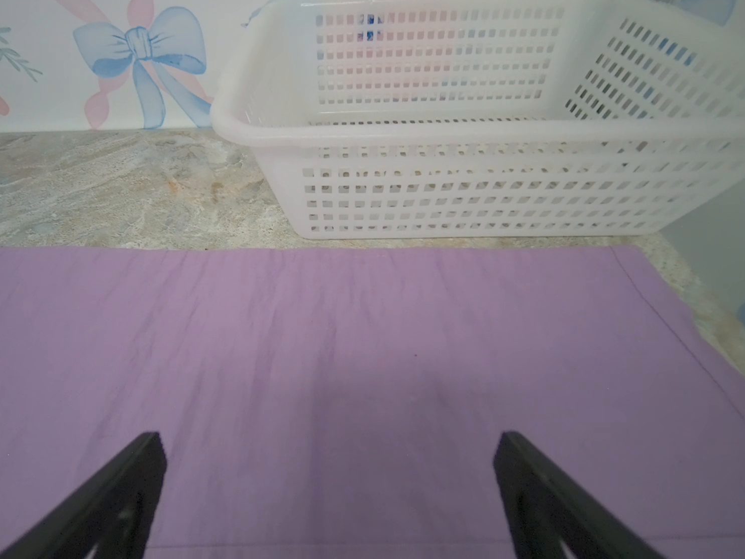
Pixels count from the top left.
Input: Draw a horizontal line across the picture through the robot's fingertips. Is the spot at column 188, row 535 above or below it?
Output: In the picture, the spot at column 188, row 535 is below the robot's fingertips.
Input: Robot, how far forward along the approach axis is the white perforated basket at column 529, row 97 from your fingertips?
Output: The white perforated basket lies ahead of the gripper tips, along the gripper axis, by 350 millimeters.
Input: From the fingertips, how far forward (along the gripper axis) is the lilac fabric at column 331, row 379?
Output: The remaining forward travel before the fingers are even with the lilac fabric is 81 millimeters.
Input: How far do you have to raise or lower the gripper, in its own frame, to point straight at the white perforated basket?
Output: Viewed through the wrist-mounted camera, the white perforated basket is displaced vertically from the gripper's boresight by 69 millimeters up.
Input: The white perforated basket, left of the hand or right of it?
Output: The white perforated basket is positioned to the gripper's right.
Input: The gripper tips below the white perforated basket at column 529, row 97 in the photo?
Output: Yes.
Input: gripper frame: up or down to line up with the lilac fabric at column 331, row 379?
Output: In the gripper's frame, pointing straight at the lilac fabric at column 331, row 379 requires the gripper to move down.
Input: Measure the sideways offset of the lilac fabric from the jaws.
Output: The horizontal offset in the image from the tool tip to the lilac fabric is 4 millimeters left.
